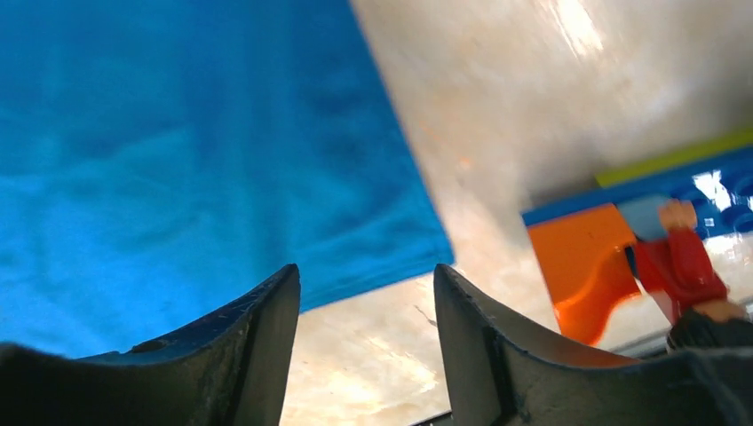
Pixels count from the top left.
* **remaining gripper advance to the cloth at column 208, row 164:** 4.5 cm
* **side shift to align with the cloth at column 208, row 164:** 7.0 cm left
* **the orange toy block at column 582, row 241 left/right from fingers:** 7.6 cm right
